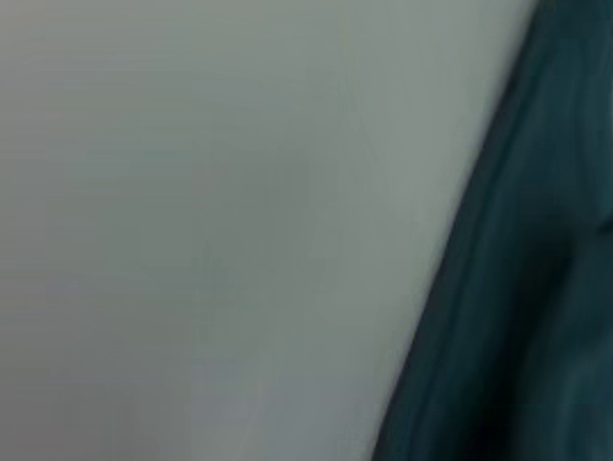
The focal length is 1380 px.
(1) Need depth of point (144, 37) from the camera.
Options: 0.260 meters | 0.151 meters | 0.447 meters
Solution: 0.151 meters
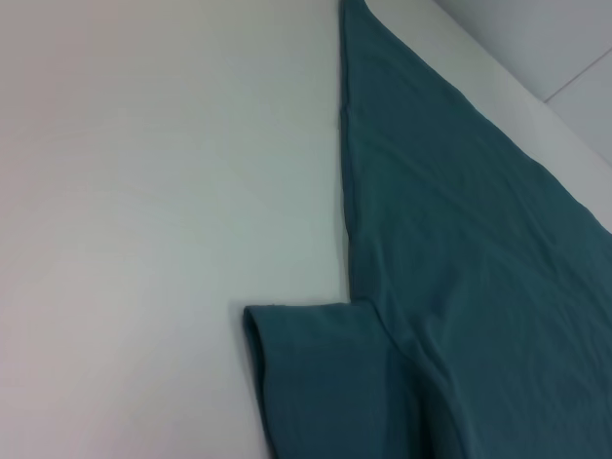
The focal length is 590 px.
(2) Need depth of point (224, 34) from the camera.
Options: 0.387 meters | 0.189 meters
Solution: 0.387 meters
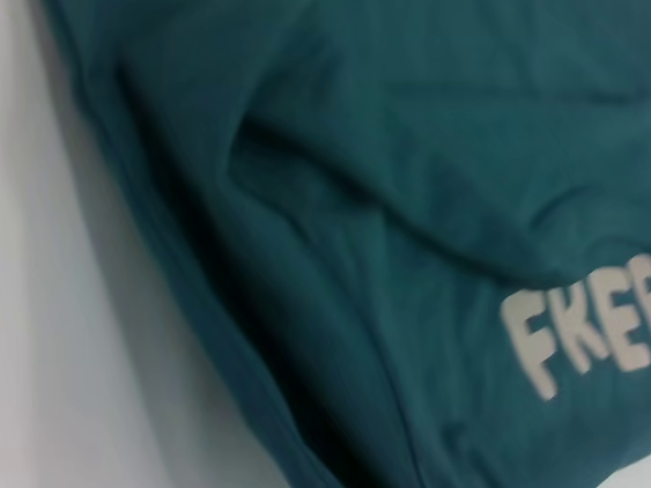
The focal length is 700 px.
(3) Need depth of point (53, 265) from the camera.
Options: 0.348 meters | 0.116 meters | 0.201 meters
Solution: 0.201 meters
